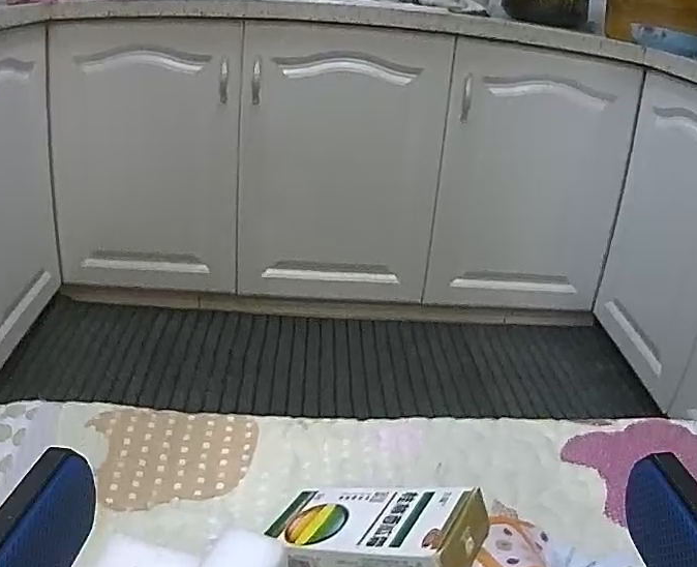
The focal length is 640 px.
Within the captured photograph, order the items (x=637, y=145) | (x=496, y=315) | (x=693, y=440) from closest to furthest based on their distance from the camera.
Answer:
(x=693, y=440)
(x=637, y=145)
(x=496, y=315)

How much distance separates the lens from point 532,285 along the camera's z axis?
158.5 cm

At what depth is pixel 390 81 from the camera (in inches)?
52.86

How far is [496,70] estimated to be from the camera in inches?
52.80

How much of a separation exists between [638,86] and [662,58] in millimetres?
132

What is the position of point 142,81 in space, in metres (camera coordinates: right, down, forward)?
(-0.458, -0.447, 1.314)

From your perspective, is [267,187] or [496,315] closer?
[267,187]

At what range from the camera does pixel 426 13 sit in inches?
49.93

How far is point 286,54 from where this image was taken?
1.308 meters

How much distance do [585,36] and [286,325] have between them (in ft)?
3.220

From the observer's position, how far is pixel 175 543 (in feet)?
1.059

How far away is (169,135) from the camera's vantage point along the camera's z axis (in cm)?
137.3

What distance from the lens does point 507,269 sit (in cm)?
156.4

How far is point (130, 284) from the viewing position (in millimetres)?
1532

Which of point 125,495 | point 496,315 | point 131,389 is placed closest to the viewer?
point 125,495

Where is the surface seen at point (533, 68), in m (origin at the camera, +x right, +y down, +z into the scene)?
(0.414, -0.485, 1.340)

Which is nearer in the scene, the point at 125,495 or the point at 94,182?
the point at 125,495

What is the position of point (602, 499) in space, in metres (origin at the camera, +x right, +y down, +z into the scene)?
(0.165, 0.140, 0.375)

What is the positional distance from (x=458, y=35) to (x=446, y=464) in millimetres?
1131

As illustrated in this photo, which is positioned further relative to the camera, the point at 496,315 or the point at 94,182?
the point at 496,315

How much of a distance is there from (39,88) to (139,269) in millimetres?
505

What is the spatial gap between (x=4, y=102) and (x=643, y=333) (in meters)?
1.456

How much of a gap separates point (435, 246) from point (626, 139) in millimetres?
542
